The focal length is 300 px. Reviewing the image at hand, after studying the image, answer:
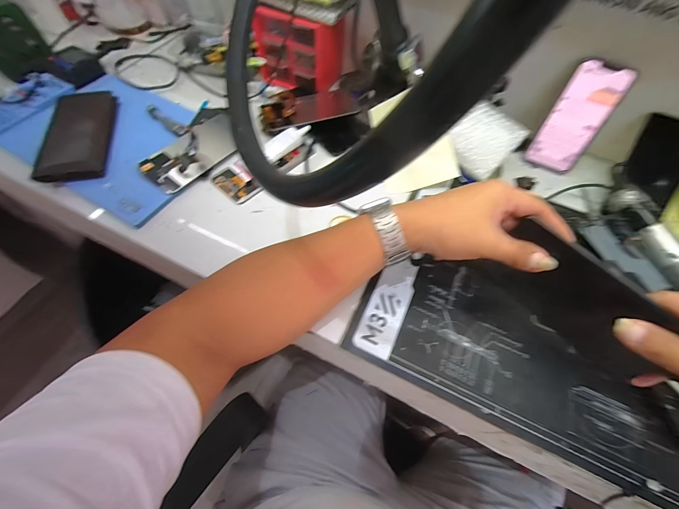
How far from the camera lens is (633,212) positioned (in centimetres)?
40.7

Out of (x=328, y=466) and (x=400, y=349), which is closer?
(x=400, y=349)

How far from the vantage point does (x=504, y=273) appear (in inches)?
14.99

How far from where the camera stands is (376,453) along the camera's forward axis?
0.496m

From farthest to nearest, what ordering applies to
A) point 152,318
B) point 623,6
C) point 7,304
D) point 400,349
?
point 7,304 > point 623,6 > point 400,349 > point 152,318

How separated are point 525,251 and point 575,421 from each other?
184 millimetres

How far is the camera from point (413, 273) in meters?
0.382

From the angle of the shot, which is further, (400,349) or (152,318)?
(400,349)

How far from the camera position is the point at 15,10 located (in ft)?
1.794

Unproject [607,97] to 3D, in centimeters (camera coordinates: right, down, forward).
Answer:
(38.1, -22.3, 42.4)

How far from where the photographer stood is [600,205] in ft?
1.482

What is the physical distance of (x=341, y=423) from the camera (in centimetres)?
49.5

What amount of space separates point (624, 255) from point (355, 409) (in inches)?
17.91

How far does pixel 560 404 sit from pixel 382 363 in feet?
0.619

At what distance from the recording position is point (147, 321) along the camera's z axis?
10.98 inches

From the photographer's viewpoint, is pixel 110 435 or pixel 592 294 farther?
pixel 592 294

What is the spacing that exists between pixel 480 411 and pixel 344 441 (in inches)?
10.39

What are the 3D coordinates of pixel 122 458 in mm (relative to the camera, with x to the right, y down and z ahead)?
(-134, 126, 184)

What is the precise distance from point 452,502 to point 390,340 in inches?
13.42

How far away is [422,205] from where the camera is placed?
0.958 ft

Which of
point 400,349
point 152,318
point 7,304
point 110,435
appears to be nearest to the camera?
point 110,435

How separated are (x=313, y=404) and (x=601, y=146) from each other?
626 millimetres

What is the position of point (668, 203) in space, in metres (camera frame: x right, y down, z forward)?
(0.471, -0.074, 0.428)
